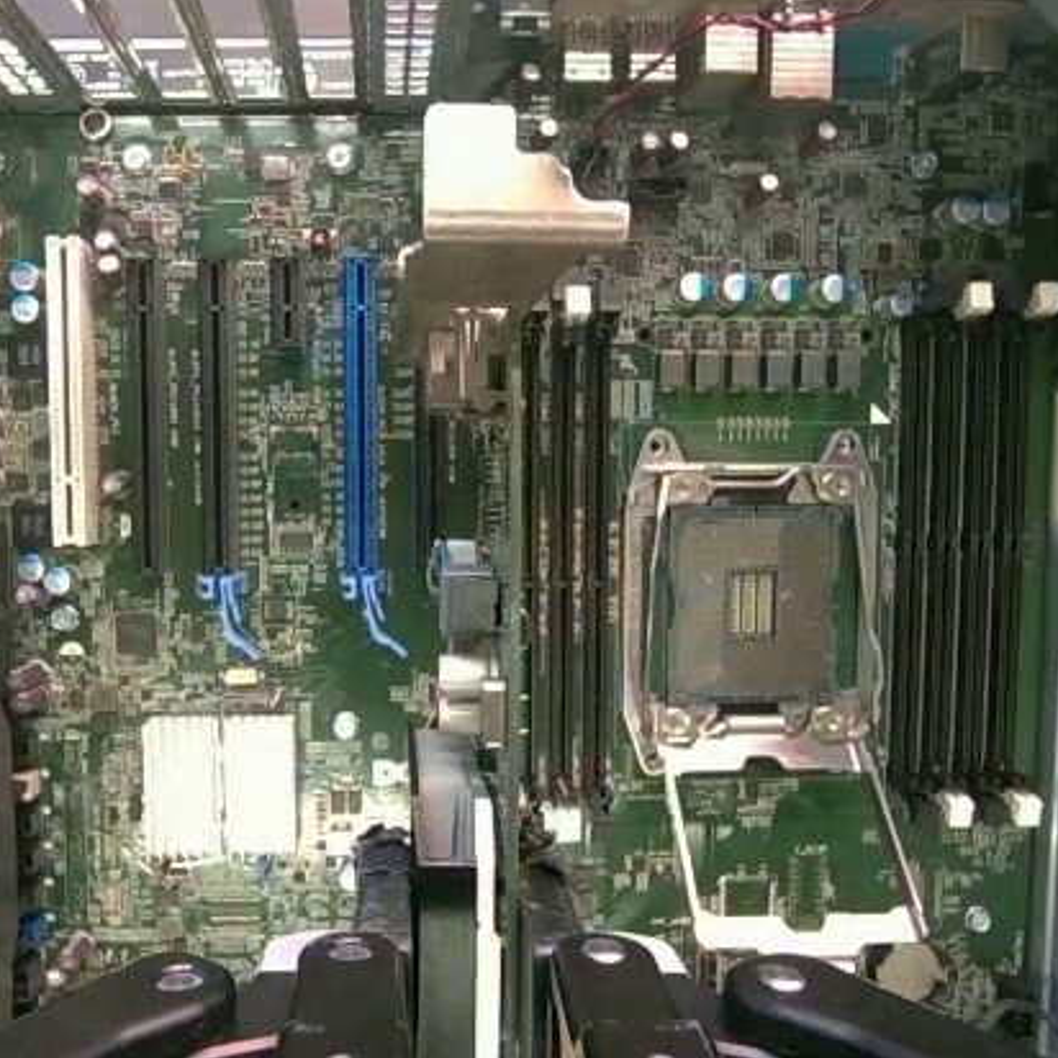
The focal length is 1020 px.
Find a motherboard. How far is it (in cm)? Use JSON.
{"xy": [240, 502], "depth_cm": 29.5}
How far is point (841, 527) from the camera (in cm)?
30.0
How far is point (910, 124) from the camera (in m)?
0.293
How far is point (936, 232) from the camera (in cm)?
29.5
